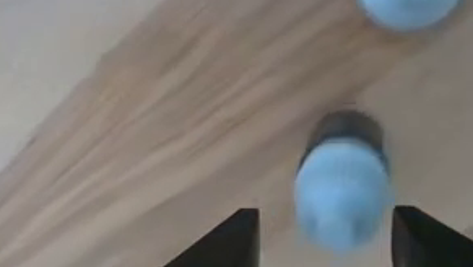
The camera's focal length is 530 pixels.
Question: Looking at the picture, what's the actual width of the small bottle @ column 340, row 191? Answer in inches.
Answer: ~0.8 inches

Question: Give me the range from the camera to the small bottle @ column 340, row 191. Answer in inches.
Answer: ~4.3 inches

